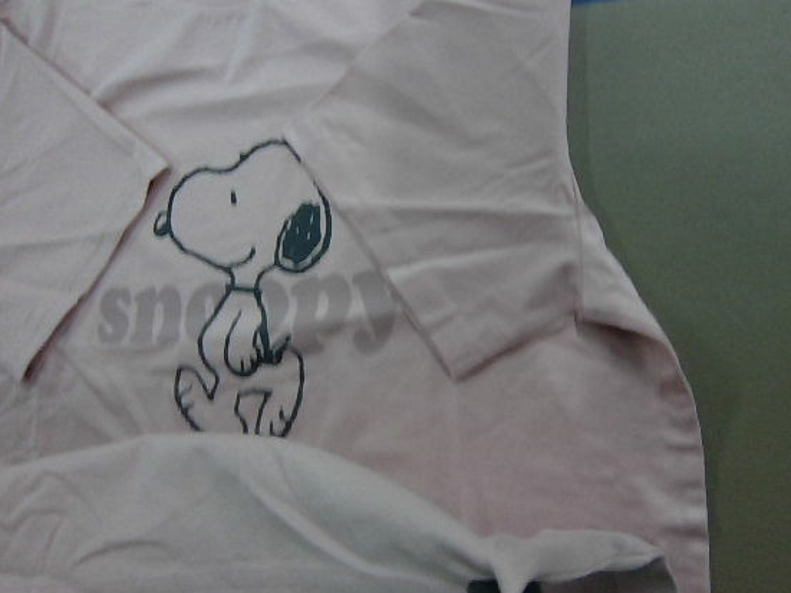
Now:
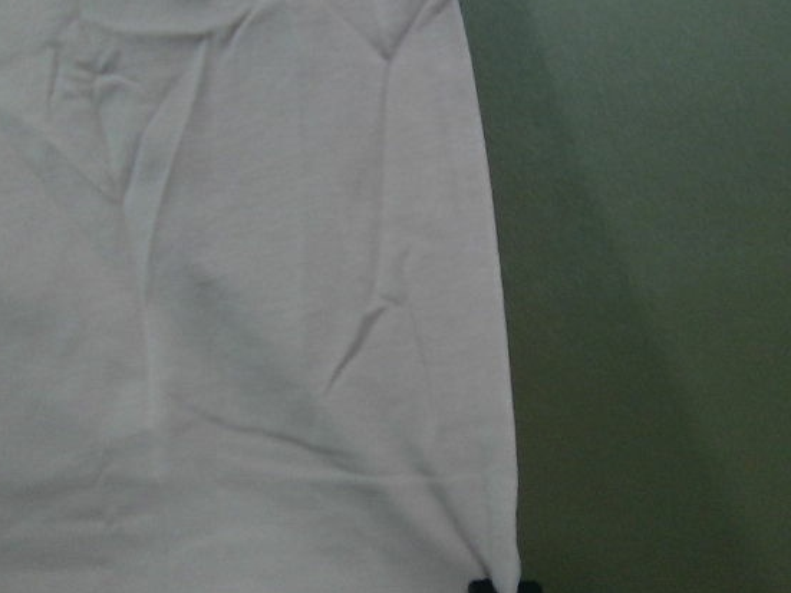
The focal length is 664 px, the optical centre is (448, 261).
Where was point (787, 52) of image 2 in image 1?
out of view
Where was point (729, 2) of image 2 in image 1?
out of view
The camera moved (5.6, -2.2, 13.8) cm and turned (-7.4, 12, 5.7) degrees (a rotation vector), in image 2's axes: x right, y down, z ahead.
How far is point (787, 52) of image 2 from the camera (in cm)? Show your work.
Match in image 1: out of view, so can't triangulate
Depth by eye: about 17.1 cm
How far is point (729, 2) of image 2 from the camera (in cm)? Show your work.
Match in image 1: out of view, so can't triangulate
Depth by eye: about 17.3 cm
